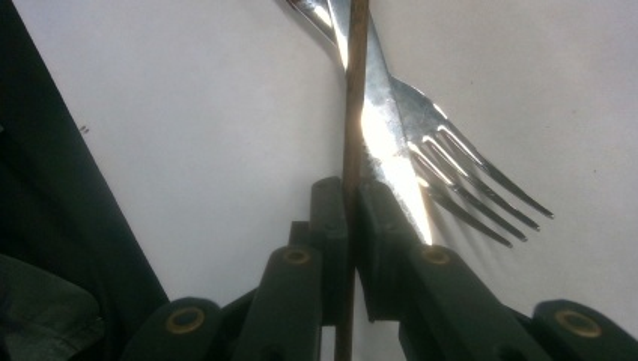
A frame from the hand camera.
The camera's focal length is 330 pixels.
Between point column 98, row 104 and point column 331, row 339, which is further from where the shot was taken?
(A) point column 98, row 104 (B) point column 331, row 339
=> A
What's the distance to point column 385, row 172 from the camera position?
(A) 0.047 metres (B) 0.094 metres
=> B
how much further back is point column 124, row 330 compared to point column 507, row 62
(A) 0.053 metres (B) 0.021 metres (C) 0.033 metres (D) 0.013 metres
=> A
